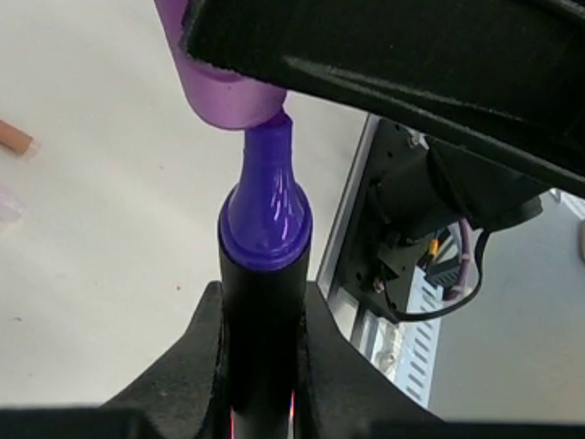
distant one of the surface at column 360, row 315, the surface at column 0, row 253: the surface at column 360, row 315
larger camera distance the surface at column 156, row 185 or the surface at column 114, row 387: the surface at column 156, row 185
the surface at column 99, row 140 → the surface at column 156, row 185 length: 4 cm
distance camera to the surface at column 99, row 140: 38 cm
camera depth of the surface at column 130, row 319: 35 cm
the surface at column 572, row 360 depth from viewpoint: 68 cm
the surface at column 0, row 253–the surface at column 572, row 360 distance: 59 cm
